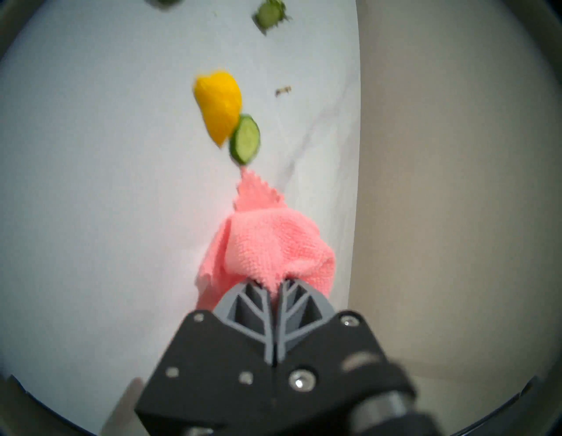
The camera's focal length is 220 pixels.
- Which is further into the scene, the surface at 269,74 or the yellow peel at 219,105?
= surface at 269,74
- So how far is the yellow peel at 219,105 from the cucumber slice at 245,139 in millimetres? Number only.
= 29
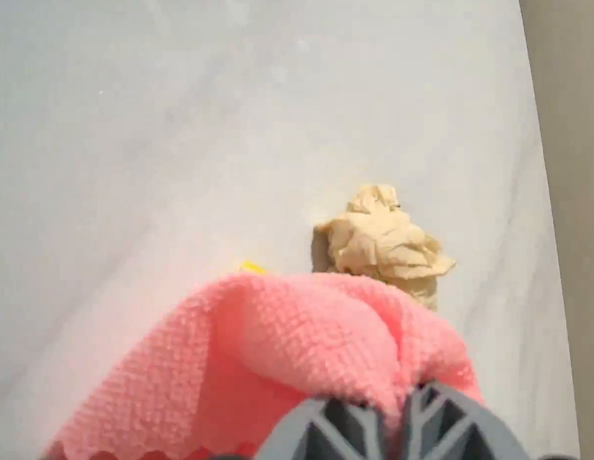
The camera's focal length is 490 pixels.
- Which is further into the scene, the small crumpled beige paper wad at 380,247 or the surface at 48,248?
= small crumpled beige paper wad at 380,247
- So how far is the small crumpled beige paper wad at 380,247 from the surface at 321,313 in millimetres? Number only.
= 82
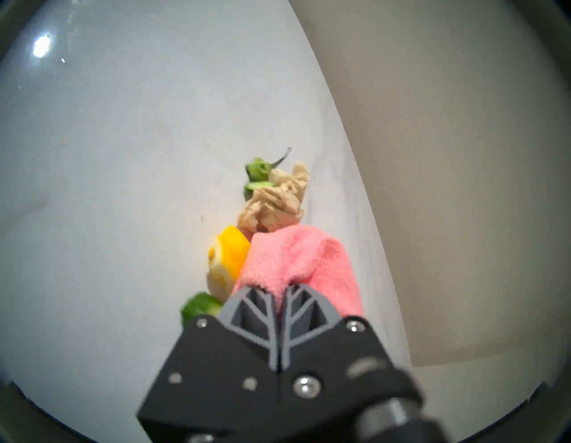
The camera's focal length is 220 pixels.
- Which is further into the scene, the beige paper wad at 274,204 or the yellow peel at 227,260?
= beige paper wad
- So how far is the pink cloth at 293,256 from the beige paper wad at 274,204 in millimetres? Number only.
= 37
